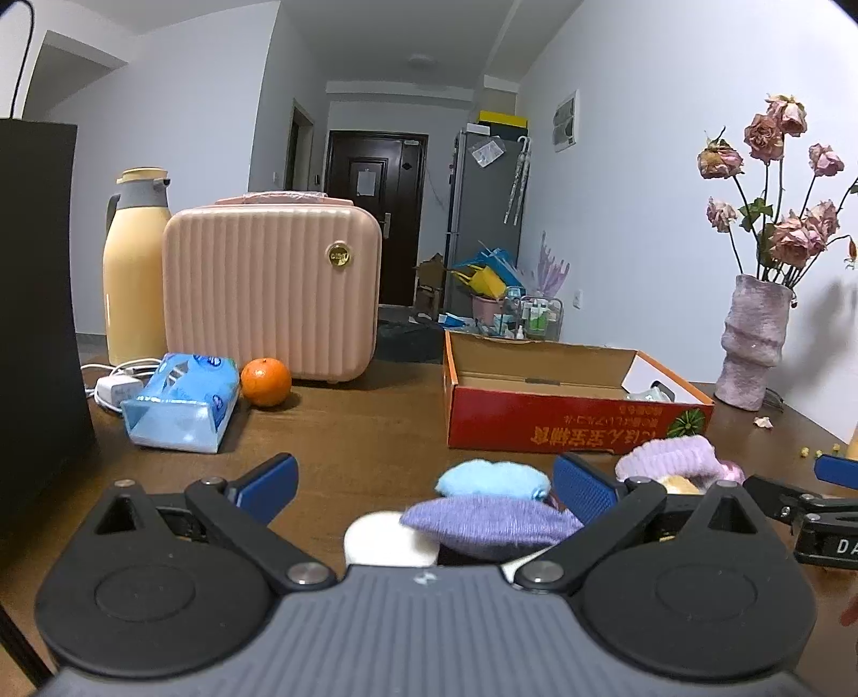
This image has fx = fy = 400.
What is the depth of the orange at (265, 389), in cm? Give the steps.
Real size ≈ 5.9 cm
Endpoints: (265, 357), (265, 408)
Size in the image = 408 − 357 = 51 px
Depth = focal length × real size / size in the image = 400 × 5.9 / 51 = 46.3 cm
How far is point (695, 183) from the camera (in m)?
0.96
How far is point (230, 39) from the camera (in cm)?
191.3
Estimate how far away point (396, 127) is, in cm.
416.2
